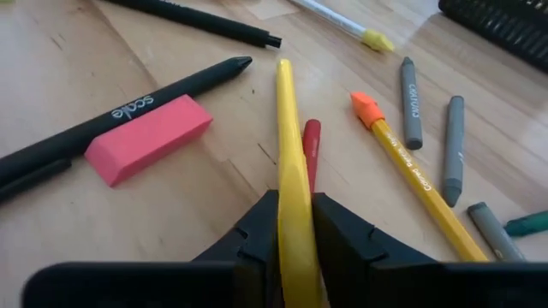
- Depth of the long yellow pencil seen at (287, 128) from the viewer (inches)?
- I'd estimate 4.6 inches.
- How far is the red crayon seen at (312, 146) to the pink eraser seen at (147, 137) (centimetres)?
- Roughly 6.7 centimetres in a straight line.
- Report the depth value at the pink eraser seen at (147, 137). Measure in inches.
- The camera is 4.1 inches from the pink eraser seen at (147, 137).
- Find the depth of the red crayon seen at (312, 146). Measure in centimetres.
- Approximately 12.2 centimetres.
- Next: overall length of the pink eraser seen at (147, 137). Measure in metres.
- 0.046 metres end to end.
